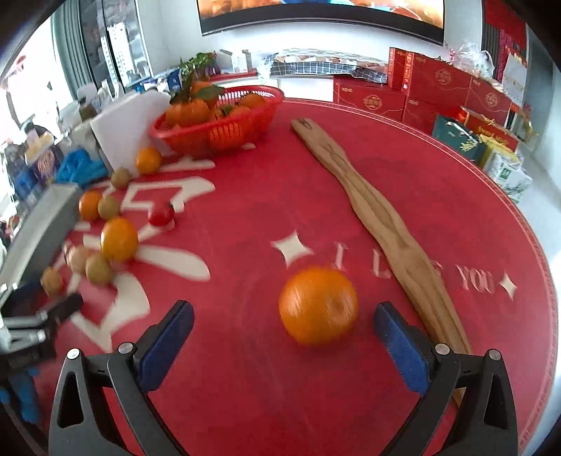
Pixel (x=307, y=67) and the small orange at (x=318, y=304): distance?
Answer: 1473 millimetres.
Range to the small orange at (x=318, y=304)?
Answer: 87 millimetres.
From where the camera sits, does pixel (x=315, y=83) lie nearer than the red mat at (x=245, y=386)?
Answer: Nope.
Can you tell me whether pixel (x=172, y=213) or pixel (x=356, y=122) is closer to the camera?
Answer: Pixel (x=172, y=213).
Is distance camera to pixel (x=174, y=119) smaller than 400 millimetres?
Answer: Yep.
